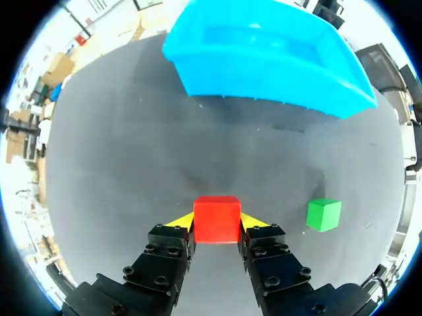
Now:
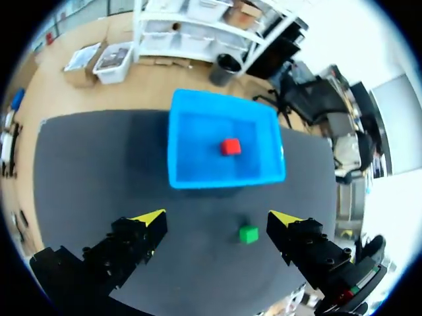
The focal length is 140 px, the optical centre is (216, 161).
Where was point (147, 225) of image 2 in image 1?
on the gripper
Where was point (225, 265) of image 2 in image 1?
hidden
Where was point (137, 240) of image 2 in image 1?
on the gripper
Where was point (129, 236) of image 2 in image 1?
on the gripper
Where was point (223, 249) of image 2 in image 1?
hidden
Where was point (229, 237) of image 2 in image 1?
[289, 215]
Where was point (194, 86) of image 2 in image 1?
hidden
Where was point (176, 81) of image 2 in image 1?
hidden
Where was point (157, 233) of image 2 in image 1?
on the gripper
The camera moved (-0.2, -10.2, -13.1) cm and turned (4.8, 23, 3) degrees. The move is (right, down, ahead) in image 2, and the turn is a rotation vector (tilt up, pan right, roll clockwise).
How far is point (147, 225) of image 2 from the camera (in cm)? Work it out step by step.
Same point in image 1: it moves with the camera, so can't triangulate
Estimated depth ≈ 8.0 cm
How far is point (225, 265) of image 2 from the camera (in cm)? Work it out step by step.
Same point in image 1: hidden, so can't triangulate
Estimated depth ≈ 25.9 cm
